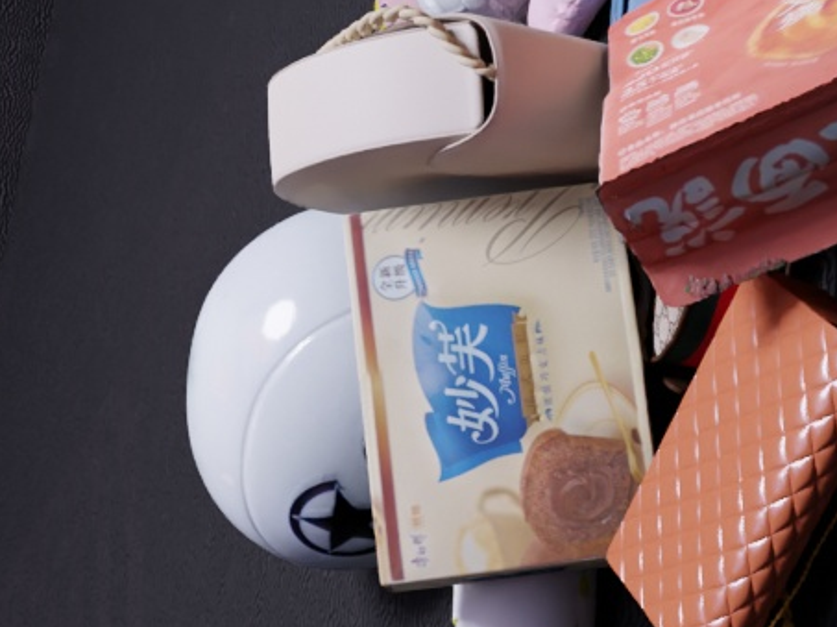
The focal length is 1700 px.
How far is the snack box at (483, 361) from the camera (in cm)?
92.5
